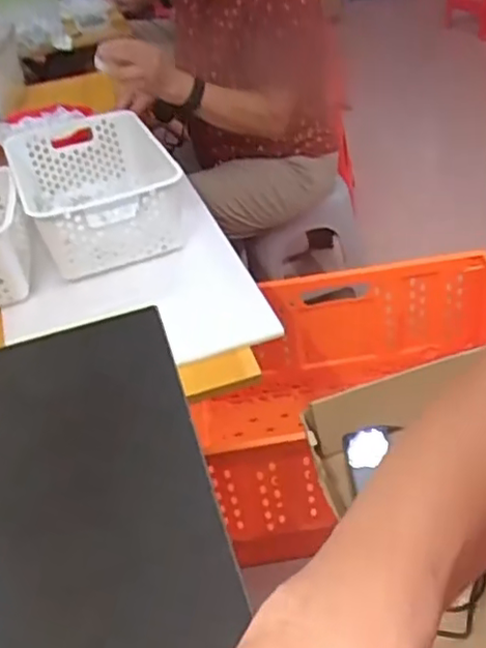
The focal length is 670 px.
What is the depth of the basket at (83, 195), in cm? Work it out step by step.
Opposite edges: (25, 213), (180, 167)
True size ~ 24.2 cm
Size in pixels = sqrt((180 - 25)**2 + (213 - 167)**2) = 162 px
Distance from the camera = focal length * true size / size in pixels = 670 * 24.2 / 162 = 100.1 cm
